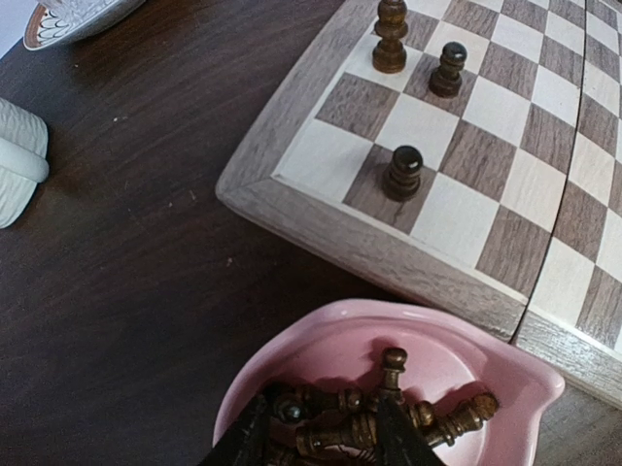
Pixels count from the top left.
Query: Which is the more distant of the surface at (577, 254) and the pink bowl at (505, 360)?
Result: the surface at (577, 254)
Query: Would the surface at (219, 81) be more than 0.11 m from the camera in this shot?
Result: yes
